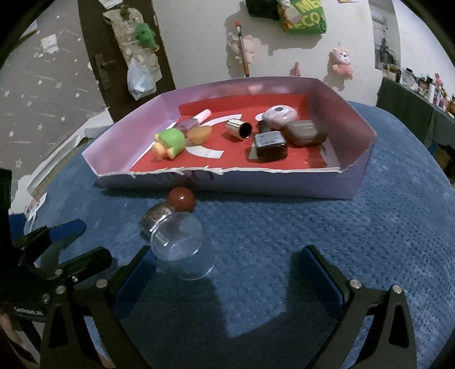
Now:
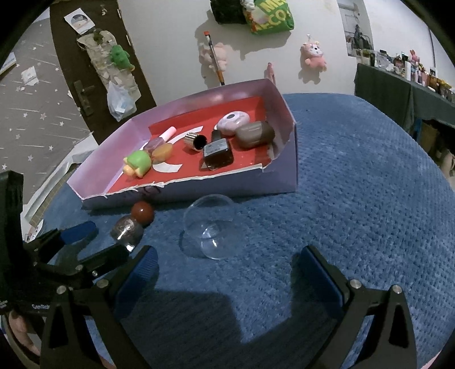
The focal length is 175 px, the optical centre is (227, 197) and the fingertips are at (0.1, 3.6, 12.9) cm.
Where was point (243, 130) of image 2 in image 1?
[295, 127]
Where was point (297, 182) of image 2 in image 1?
[356, 191]
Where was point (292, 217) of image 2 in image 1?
[352, 225]
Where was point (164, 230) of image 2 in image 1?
[210, 225]
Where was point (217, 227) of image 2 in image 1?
[276, 228]
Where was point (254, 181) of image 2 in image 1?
[324, 183]
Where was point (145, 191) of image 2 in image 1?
[192, 175]
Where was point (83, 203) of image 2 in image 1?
[97, 180]
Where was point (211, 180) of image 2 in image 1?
[282, 175]
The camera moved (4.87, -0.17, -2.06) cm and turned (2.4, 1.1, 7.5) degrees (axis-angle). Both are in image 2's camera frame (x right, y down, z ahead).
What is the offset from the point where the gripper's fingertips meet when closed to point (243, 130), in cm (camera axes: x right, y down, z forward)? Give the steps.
Match in image 1: (295, 127)
Lens distortion: too large to triangulate
Estimated depth ≈ 21.6 cm
Right of the camera ≈ 2.0 cm
Down from the camera ≈ -8.7 cm
From the fingertips = (right, down, depth) − fingertips = (2.0, -8.7, 21.6) − (0.1, 3.6, 12.9) = (1.9, -12.3, 8.7) cm
Is that point where the fingertips would close? no
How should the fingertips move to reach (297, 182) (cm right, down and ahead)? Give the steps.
Match in image 1: (356, 191)
Lens distortion: too large to triangulate
Estimated depth ≈ 14.6 cm
Right of the camera ≈ 6.2 cm
Down from the camera ≈ -1.3 cm
From the fingertips = (right, down, depth) − fingertips = (6.2, -1.3, 14.6) − (0.1, 3.6, 12.9) = (6.1, -4.9, 1.7) cm
Is that point where the fingertips would close? no
